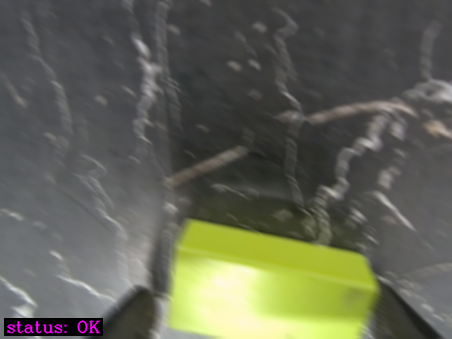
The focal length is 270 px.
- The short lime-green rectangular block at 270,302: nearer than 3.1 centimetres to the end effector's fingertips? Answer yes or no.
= Yes.
